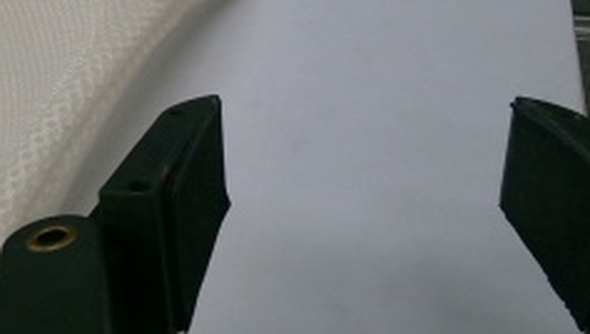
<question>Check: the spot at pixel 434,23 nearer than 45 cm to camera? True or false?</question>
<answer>true</answer>
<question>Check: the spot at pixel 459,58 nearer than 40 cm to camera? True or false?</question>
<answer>true</answer>
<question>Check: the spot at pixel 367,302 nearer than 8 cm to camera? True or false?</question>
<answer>false</answer>
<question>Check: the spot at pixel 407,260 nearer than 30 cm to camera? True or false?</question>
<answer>true</answer>
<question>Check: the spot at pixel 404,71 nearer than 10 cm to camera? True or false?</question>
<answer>false</answer>
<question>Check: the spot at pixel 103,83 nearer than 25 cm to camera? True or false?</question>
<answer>true</answer>
